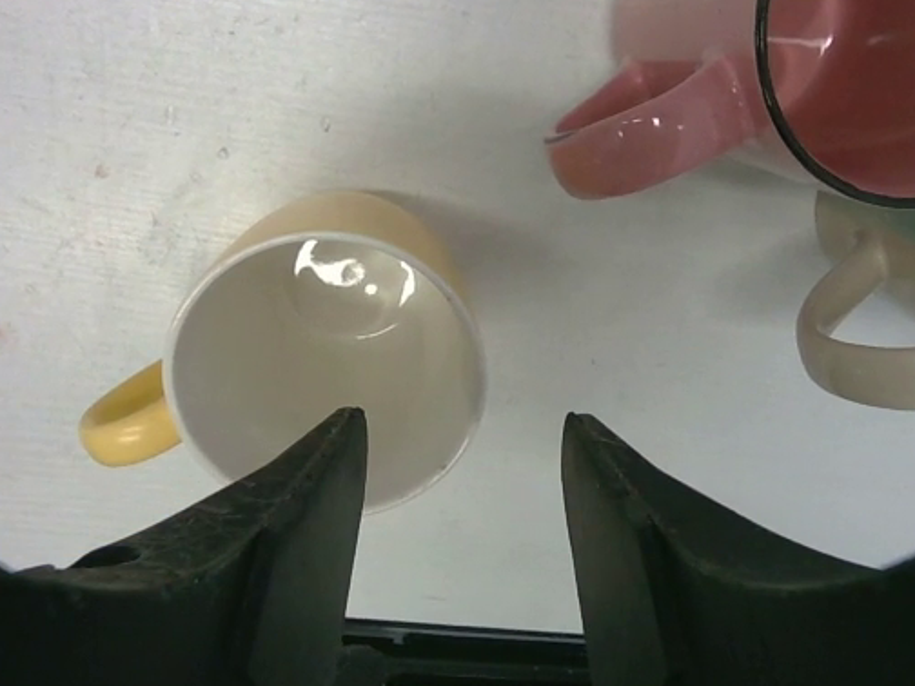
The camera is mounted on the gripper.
Along the approach vector, what's the offset from the TCP to the pink mug seen at (863,48)? Roughly is fine.
0.14 m
What is the depth value of the yellow mug seen at (327,356)? Roughly is fine.
0.27 m
Left/right offset of the yellow mug seen at (327,356) with respect to the end effector? Roughly is fine.
left: 0.05 m
